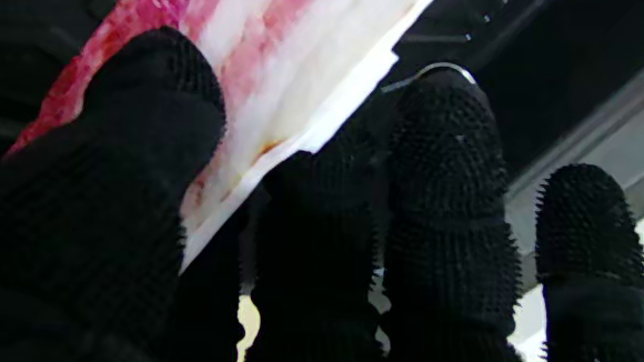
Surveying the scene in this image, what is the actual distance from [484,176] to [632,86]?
17.1 cm

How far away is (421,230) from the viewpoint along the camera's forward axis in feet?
0.41

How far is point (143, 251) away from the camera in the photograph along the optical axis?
0.225 feet

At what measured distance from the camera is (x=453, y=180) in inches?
4.81

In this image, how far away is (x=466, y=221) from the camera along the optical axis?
0.403ft

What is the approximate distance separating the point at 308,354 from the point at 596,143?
0.701 feet

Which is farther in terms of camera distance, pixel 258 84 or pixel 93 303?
pixel 258 84

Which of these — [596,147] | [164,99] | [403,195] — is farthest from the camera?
[596,147]

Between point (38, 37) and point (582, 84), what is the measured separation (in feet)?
0.72

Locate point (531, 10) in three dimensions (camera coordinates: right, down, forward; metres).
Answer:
(0.096, -0.079, 0.285)

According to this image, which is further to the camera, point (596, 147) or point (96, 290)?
point (596, 147)

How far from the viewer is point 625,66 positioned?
26.1cm

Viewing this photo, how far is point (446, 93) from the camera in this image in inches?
4.87

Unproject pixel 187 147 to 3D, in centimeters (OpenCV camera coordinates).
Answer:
(-1.9, -0.5, 8.4)

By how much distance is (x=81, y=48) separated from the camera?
0.657 ft

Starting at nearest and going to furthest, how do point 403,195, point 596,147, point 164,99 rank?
1. point 164,99
2. point 403,195
3. point 596,147

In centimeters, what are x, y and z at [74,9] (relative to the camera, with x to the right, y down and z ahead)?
(-8.1, -5.6, 18.7)

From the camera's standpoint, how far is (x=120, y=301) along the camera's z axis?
6.4 centimetres

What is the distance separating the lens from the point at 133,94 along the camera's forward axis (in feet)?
0.28

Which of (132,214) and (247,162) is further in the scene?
(247,162)

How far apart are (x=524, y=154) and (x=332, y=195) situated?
7.20 inches

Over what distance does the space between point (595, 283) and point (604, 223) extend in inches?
0.49
